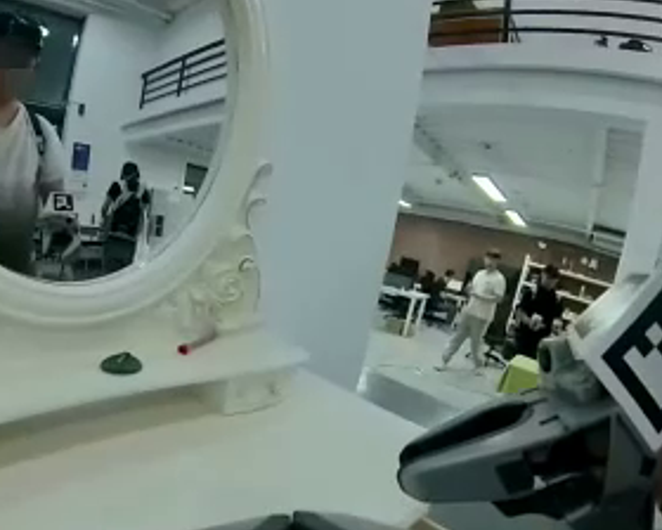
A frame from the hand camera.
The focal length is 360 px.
Q1. What's the depth of the spot at pixel (x=604, y=247) in this frame?
A. 2.24 m
B. 4.77 m
A1. B

Q2. Compute the depth of the spot at pixel (x=216, y=408) in camera coordinates.
A. 0.52 m
B. 0.76 m
C. 1.11 m
A2. A

Q3. the depth at the spot at pixel (x=388, y=332)?
A. 5.47 m
B. 7.92 m
C. 3.77 m
A3. A

Q4. Looking at this photo, is the spot at pixel (x=98, y=292) farther from the camera than the spot at pixel (x=580, y=145)?
A. No
B. Yes
A4. A

Q5. Need the camera-distance difference: the spot at pixel (x=537, y=181) minus the spot at pixel (x=133, y=483).
A. 38.08 m
B. 3.98 m
C. 17.94 m
D. 8.45 m
A5. B

